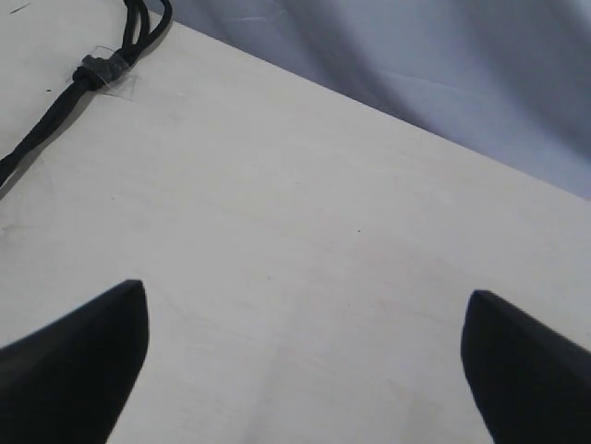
What's the depth to the surface at <429, 146>?
a. 25.7 cm b. 46.8 cm c. 14.1 cm d. 85.4 cm
b. 46.8 cm

Distance of the surface at <415, 224> from the lens?
a. 41.0 cm b. 27.4 cm c. 61.3 cm d. 18.4 cm
a. 41.0 cm

Checking: how far is the surface at <201, 73> from my camera right now?
a. 92.1 cm b. 45.4 cm
b. 45.4 cm

How far off is the surface at <137, 217> from whoever took this picture?
a. 17.7 cm b. 35.5 cm c. 71.1 cm d. 8.8 cm
b. 35.5 cm

